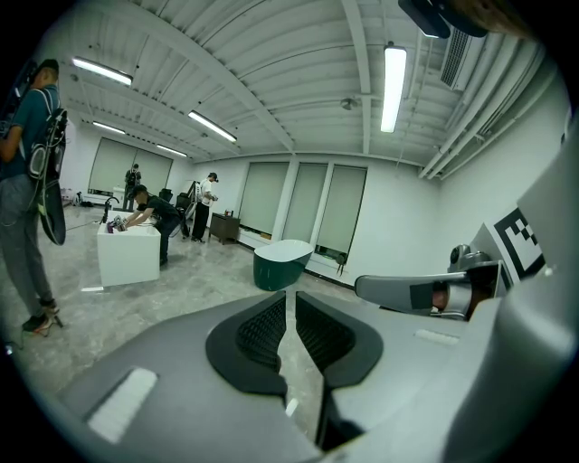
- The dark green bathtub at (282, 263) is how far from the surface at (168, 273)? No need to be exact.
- Approximately 5 feet.
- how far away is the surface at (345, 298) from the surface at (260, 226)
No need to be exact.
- Approximately 9 feet.
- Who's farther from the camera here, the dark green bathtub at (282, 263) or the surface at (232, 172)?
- The surface at (232, 172).
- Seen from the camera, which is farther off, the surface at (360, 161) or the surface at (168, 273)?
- The surface at (360, 161).
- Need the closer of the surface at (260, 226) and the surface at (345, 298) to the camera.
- The surface at (345, 298).
